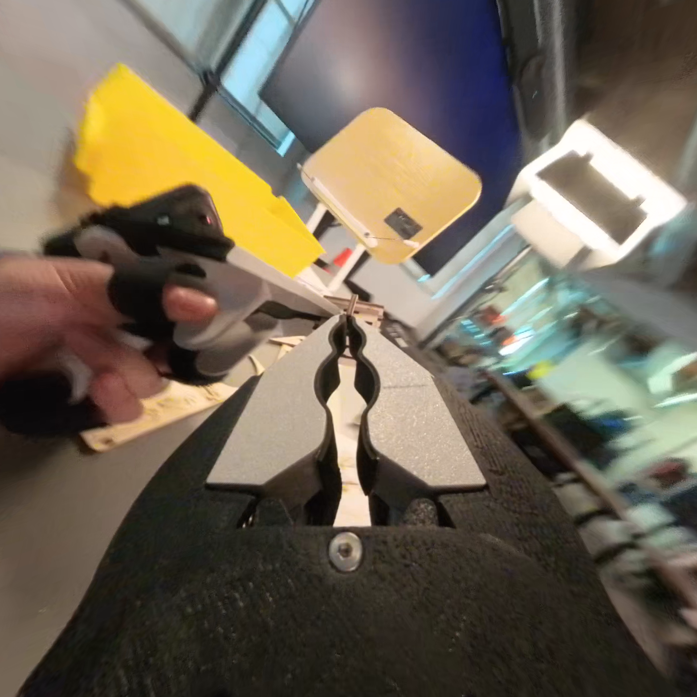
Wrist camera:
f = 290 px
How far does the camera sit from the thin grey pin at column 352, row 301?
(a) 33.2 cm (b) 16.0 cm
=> b
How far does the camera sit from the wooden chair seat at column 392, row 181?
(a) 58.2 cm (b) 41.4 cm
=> a
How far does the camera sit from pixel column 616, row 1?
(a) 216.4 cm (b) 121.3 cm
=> a
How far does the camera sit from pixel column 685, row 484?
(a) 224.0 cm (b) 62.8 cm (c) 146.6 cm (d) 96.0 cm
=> c
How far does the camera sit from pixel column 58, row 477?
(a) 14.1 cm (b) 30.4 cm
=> a
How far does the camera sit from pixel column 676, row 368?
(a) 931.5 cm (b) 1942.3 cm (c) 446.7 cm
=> c
